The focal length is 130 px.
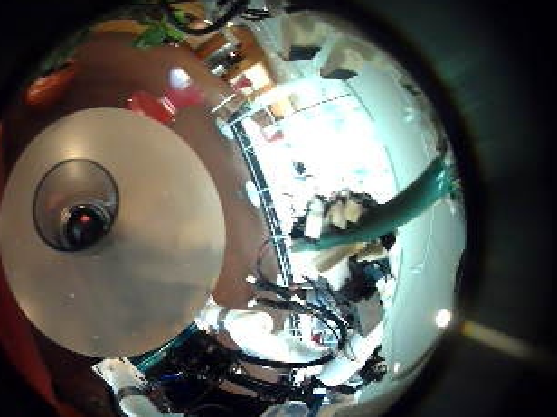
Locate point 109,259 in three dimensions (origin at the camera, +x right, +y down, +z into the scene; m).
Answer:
(-0.392, 0.113, 0.133)

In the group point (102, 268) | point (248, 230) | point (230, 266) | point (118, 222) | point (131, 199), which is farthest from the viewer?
point (248, 230)

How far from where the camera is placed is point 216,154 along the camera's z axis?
86.80 inches

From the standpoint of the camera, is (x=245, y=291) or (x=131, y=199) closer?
(x=131, y=199)

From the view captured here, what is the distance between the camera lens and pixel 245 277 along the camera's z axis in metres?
1.910

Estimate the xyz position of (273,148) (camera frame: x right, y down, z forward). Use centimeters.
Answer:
(-4.2, -159.4, 363.5)

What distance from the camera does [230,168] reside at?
2.523m

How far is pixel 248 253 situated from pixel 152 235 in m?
2.064

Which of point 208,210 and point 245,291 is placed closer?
point 208,210

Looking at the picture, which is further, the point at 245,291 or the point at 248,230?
the point at 248,230

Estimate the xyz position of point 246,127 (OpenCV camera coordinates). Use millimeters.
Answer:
(-703, -2296, 3504)

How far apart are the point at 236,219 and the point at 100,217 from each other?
6.832ft

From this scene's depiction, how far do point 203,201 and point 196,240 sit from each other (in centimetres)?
19.4

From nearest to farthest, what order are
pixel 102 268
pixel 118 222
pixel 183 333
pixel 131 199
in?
1. pixel 102 268
2. pixel 118 222
3. pixel 131 199
4. pixel 183 333

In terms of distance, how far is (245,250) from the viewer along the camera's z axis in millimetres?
2137

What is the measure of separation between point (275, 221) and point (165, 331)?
3181mm

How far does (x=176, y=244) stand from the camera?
1.157 feet

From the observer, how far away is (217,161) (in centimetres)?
217.5

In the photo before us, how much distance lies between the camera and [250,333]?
0.285 metres

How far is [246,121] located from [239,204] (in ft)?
8.502

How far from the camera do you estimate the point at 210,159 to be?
1.990 metres

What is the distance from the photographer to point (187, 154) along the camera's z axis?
1.714 ft

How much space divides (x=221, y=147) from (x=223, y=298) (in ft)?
8.865
